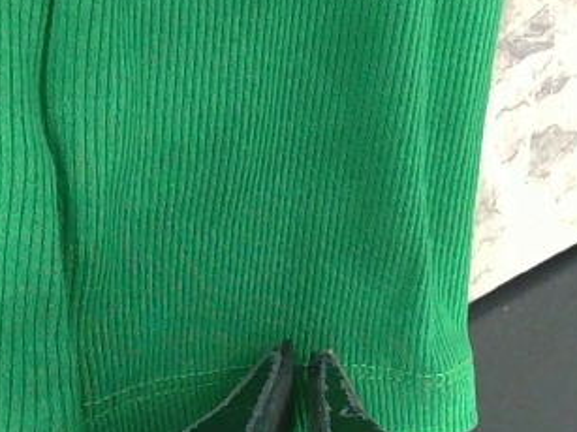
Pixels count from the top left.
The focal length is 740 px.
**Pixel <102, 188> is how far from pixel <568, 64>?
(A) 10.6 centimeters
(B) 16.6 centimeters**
(A) 10.6 centimeters

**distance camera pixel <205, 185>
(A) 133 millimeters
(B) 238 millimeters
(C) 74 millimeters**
(A) 133 millimeters

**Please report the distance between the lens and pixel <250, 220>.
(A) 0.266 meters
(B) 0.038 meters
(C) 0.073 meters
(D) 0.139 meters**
(D) 0.139 meters

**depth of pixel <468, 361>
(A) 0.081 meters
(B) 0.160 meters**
(B) 0.160 meters

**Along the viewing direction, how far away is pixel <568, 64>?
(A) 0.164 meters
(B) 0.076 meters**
(A) 0.164 meters

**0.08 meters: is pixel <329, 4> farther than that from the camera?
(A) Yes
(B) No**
(A) Yes

